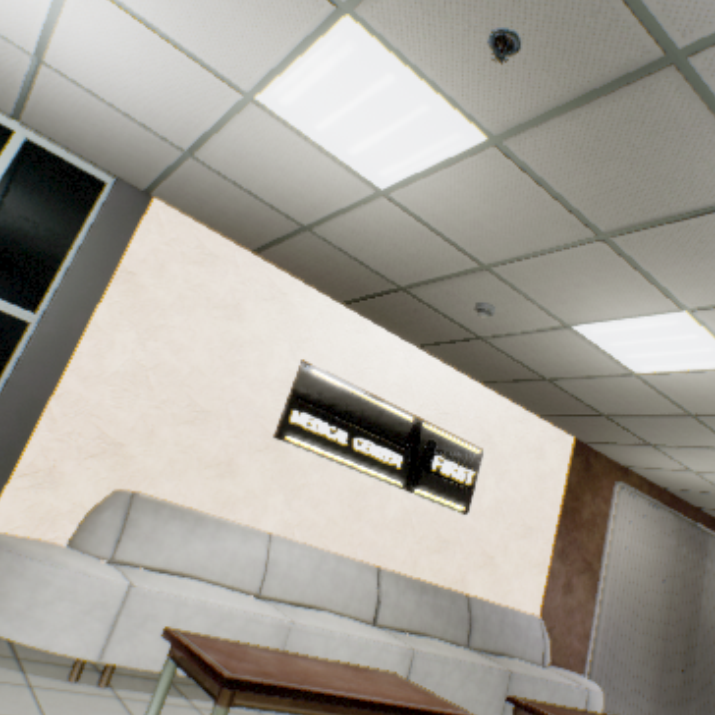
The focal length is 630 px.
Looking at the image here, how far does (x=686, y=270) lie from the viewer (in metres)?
3.72

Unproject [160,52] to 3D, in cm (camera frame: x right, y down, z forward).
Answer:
(-107, -167, 343)

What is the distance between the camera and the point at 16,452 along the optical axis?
15.1 ft

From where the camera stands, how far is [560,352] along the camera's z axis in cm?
555

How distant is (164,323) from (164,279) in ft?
1.17

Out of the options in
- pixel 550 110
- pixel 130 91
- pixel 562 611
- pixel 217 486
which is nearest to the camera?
pixel 550 110

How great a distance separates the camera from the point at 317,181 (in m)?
4.16

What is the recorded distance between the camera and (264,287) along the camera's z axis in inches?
226

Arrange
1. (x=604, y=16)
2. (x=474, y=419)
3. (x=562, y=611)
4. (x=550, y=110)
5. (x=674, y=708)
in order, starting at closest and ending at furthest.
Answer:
(x=604, y=16), (x=550, y=110), (x=474, y=419), (x=562, y=611), (x=674, y=708)

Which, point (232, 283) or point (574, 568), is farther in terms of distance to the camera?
point (574, 568)

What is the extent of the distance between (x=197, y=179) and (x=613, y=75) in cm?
311

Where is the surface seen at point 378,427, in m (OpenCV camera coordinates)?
(0.22, 0.67, 6.27)

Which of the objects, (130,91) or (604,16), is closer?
(604,16)

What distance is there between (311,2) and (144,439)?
11.6 ft

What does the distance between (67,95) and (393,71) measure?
2394mm

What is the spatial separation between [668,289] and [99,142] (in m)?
4.13

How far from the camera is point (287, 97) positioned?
11.2 feet

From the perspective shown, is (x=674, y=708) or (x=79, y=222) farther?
(x=674, y=708)

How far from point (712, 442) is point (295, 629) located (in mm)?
4745

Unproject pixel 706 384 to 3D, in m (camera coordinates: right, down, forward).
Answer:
(2.99, 0.22, 5.19)

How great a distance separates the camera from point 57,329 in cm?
477

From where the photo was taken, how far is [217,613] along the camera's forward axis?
4386 mm

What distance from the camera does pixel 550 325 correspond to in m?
5.08
